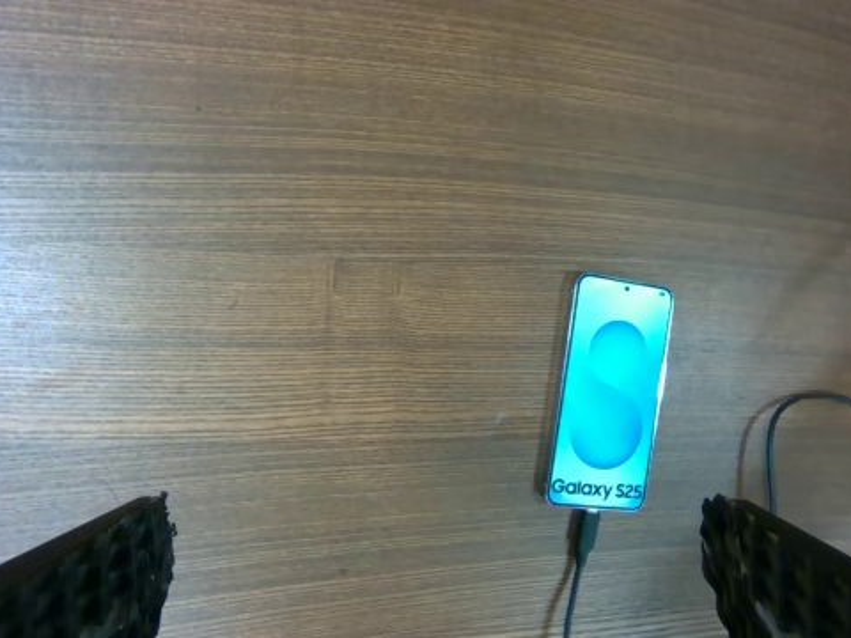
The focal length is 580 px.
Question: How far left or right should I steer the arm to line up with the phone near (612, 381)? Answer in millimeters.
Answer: My estimate is 103 millimeters right.

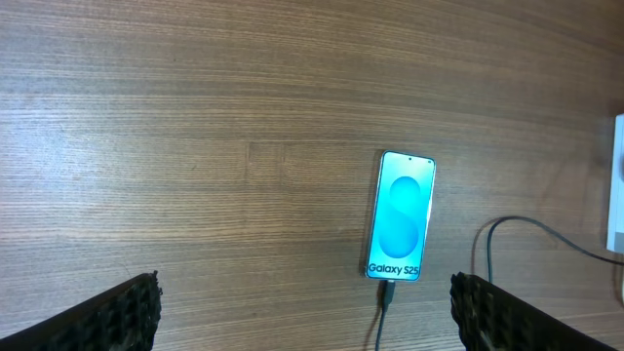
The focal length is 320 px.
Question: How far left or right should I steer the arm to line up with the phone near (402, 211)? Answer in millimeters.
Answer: My estimate is 104 millimeters right.

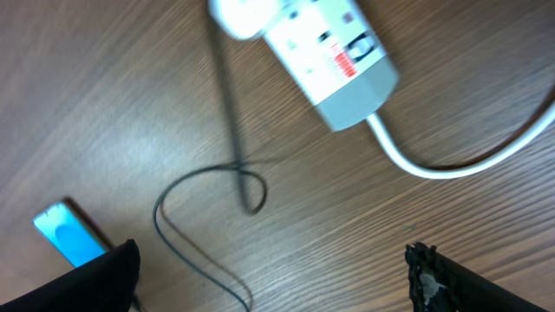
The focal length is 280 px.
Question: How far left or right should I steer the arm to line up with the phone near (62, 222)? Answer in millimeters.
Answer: My estimate is 267 millimeters left.

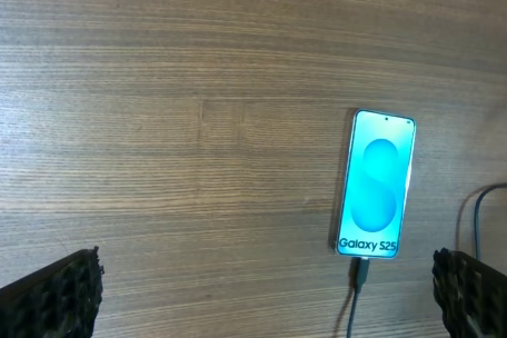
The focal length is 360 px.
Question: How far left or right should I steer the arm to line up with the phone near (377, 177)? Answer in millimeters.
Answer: My estimate is 103 millimeters right.

